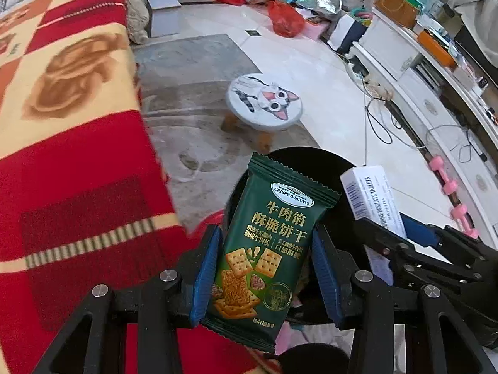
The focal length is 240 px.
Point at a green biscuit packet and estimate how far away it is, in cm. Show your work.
Location: (280, 207)
Opposite edges: (225, 238), (301, 270)
Span in the image = sqrt((301 - 225)^2 + (270 - 238)^2) = 82 px
Physical span: about 3.8 cm
Depth = focal length * physical span / span in the image = 240 * 3.8 / 82 = 11.1 cm
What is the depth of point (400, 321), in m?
0.061
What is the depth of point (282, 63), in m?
1.243
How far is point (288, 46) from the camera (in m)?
1.386
